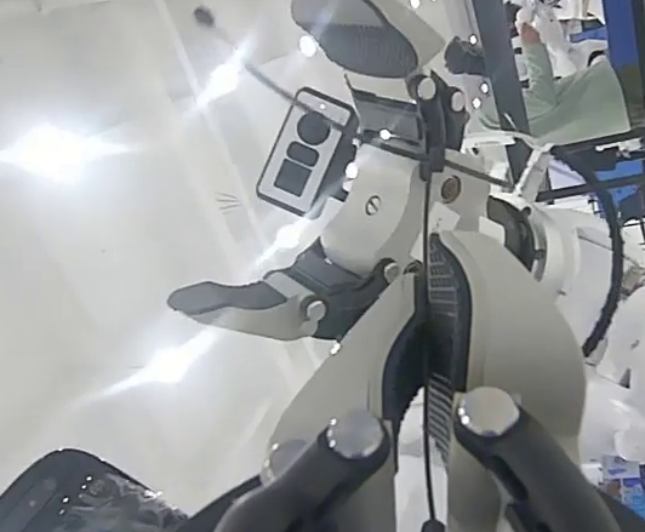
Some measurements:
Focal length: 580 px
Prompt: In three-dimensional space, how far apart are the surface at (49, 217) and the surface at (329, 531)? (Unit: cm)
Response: Around 455.5 cm.

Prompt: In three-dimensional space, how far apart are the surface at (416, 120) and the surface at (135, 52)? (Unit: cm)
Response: Around 514.9 cm.

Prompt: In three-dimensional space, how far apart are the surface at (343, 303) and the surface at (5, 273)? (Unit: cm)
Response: Around 426.8 cm.

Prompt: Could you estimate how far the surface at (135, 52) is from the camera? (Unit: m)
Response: Roughly 4.854 m.

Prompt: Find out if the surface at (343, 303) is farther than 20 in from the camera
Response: no

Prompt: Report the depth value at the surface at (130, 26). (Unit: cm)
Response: Around 486.1 cm.

